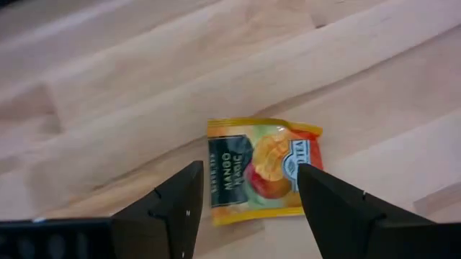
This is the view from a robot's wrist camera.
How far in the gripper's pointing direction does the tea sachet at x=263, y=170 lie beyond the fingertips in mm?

33

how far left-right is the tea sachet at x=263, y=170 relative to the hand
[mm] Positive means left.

-9

